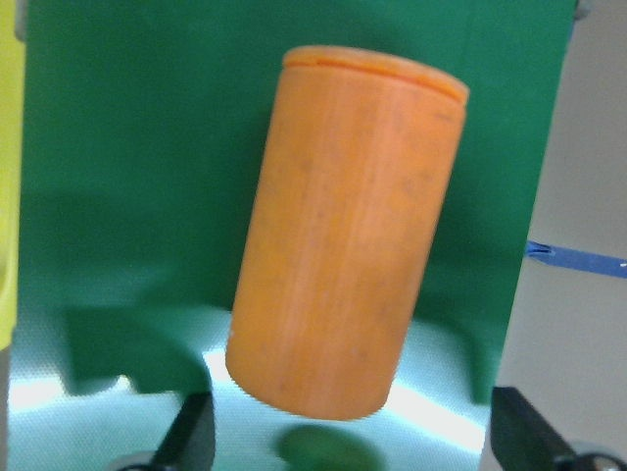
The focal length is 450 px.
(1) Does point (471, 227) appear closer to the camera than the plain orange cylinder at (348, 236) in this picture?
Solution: No
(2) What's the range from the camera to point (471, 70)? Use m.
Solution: 0.134 m
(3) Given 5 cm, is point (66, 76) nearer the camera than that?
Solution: No
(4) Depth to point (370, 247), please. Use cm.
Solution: 10.5 cm
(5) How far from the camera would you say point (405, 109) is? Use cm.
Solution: 10.0 cm
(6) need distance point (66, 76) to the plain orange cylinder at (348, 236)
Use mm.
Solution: 85 mm
